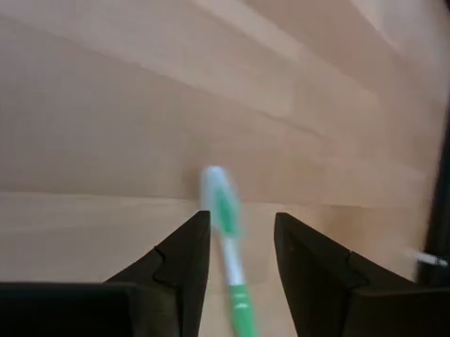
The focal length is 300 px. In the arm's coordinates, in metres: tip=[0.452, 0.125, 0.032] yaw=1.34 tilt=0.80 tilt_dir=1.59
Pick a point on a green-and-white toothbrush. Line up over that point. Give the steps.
Green-and-white toothbrush: pixel (220, 200)
Where the gripper would land: (187, 207)
Offset right in the image ≈ 0.015 m
Offset up in the image ≈ 0.001 m
Image right, in the arm's axes = (cos(yaw), sin(yaw)) = (cos(1.34), sin(1.34)) = (0.229, 0.973)
Image up, in the arm's axes = (-sin(yaw), cos(yaw)) = (-0.973, 0.229)
Move = offset right × image right + offset up × image up = 0.015 × (0.229, 0.973) + 0.001 × (-0.973, 0.229) = (0.002, 0.015) m
New position = tip + move = (0.452, 0.125) + (0.002, 0.015) = (0.454, 0.140) m
Distance to move = √(0.002² + 0.015²) = 0.015 m
Lined up before the move (within 0.02 m)? 0.015 < 0.02, so yes
